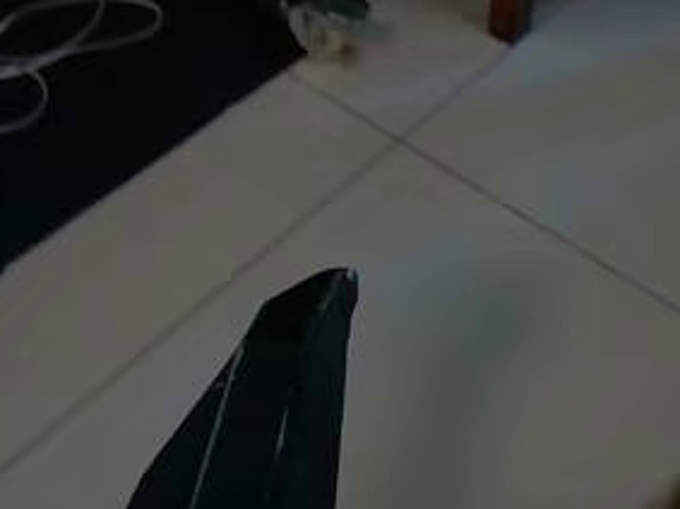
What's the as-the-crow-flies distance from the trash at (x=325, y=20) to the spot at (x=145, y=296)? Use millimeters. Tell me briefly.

366 mm or so.

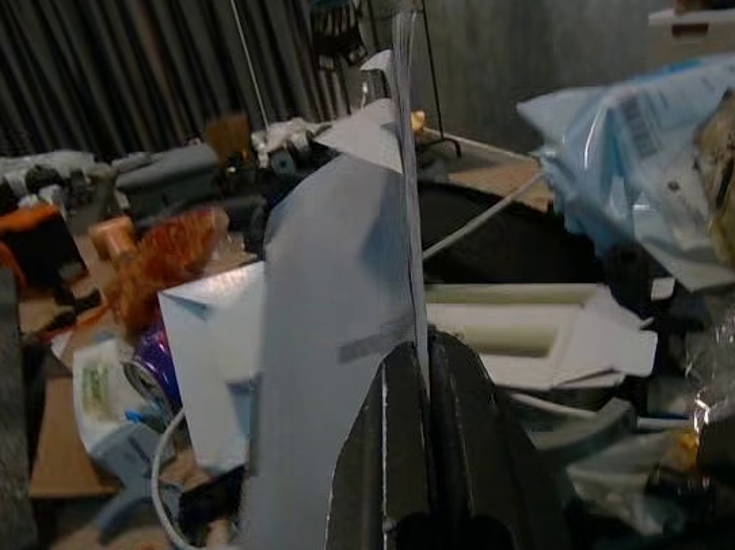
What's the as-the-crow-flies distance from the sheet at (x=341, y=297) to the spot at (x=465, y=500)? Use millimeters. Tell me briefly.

87 mm or so.

